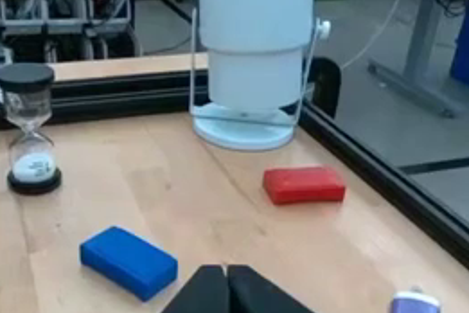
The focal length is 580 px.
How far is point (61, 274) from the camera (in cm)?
40.2
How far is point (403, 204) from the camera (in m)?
0.483
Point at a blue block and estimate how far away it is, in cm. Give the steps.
Position in the image: (117, 254)
Endpoints: (115, 281), (141, 240)
Size in the image = √((141 - 115)² + (281 - 240)²) = 49 px
True size ≈ 3.5 cm
Distance = focal length × true size / size in the image = 580 × 3.5 / 49 = 41.4 cm
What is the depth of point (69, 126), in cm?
60.6
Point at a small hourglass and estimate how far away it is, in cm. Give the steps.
Position in the image: (26, 78)
Endpoints: (24, 63), (33, 194)
Size in the image = √((33 - 24)² + (194 - 63)²) = 131 px
True size ≈ 10.7 cm
Distance = focal length × true size / size in the image = 580 × 10.7 / 131 = 47.4 cm
